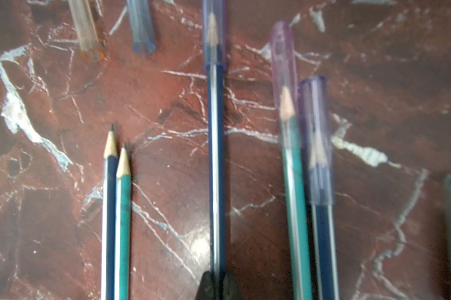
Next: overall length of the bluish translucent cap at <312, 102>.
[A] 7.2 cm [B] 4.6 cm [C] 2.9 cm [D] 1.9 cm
[B]
